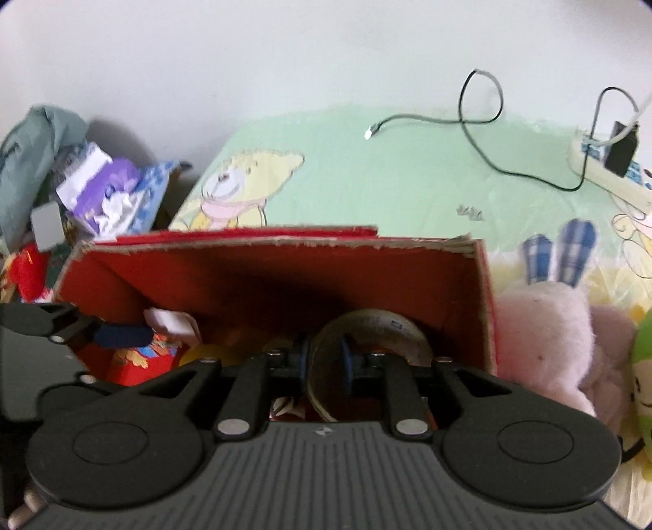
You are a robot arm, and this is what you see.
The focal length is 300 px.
Query: For this image, determine the depth of the point at (256,348). Answer in a sentence.
Result: It's about 10.2 inches away.
Query: Is the point at (469,458) in excess of 0.9 inches from the lens? Return a boolean.
Result: True
Query: Determine the distance from the point at (166,276) to the point at (469,458). Tell me briefly.
Result: Looks like 8.8 inches.
Query: I'd like to know how much farther the point at (327,215) is than the point at (166,276) from where the camera is. Tell me briefly.
Result: 5.4 inches.
Query: Is the point at (459,269) located more distant from the camera compared to the point at (232,212)? Return a boolean.
Result: False
Query: Tell me how far into the scene the point at (415,511) sits, measured from the camera. Tell me briefly.
Result: About 1.3 inches from the camera.
